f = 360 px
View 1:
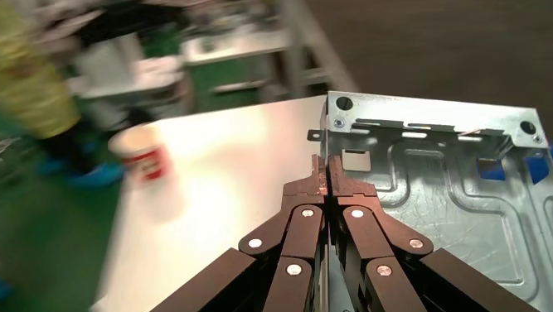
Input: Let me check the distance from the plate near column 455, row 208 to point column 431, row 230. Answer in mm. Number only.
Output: 16
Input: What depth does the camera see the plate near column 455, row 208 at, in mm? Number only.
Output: 157
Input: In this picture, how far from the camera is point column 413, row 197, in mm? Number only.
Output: 160
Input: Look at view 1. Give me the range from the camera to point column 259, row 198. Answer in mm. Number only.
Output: 662
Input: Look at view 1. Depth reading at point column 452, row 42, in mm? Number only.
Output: 605
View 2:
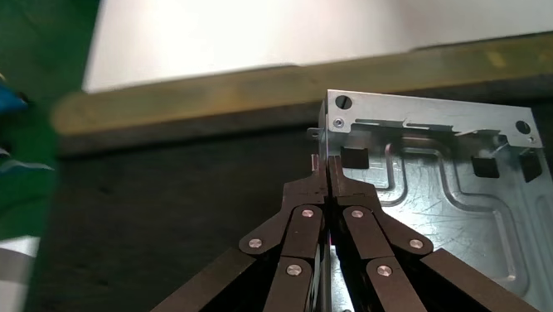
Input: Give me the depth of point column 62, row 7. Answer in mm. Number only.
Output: 1457
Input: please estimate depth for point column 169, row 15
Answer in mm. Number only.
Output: 358
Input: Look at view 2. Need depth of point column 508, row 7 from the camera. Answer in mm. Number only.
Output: 309
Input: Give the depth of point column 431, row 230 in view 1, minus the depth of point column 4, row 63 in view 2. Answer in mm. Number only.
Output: -1228
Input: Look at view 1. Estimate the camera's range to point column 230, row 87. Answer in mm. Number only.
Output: 2283
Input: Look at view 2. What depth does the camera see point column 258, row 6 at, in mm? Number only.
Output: 349
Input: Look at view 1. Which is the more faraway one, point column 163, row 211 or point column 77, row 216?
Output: point column 77, row 216
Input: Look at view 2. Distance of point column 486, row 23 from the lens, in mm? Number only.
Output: 304
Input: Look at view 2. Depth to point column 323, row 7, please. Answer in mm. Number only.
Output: 338
